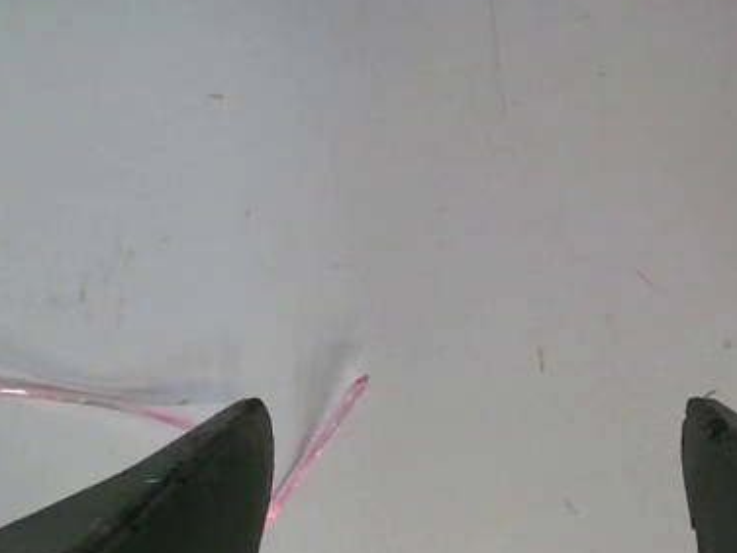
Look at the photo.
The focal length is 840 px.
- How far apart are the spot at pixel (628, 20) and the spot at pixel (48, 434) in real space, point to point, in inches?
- Just about 12.1 inches.
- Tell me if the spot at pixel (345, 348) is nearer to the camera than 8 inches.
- Nope.
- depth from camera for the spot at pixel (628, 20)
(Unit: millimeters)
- 394 millimeters.
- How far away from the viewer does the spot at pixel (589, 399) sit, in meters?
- The depth is 0.379 meters.
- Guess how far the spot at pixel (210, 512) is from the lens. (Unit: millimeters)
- Approximately 117 millimeters.
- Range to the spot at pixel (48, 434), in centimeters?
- The depth is 31.9 centimeters.
